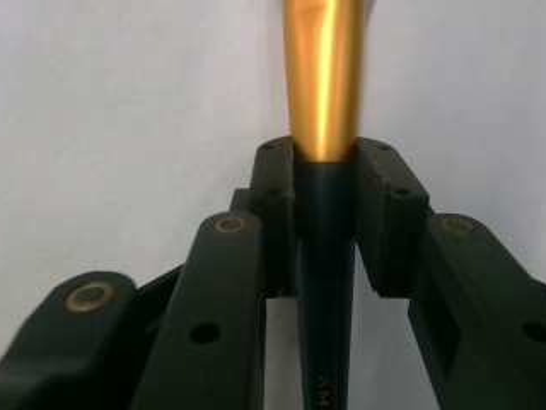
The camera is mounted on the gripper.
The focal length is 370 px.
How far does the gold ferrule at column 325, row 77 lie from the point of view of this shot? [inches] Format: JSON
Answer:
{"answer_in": 3.8}
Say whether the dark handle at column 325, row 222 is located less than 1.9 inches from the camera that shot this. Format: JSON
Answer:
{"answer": false}
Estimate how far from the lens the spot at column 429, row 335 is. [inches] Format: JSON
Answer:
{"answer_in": 2.9}
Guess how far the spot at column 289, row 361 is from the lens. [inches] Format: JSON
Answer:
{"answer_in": 4.1}
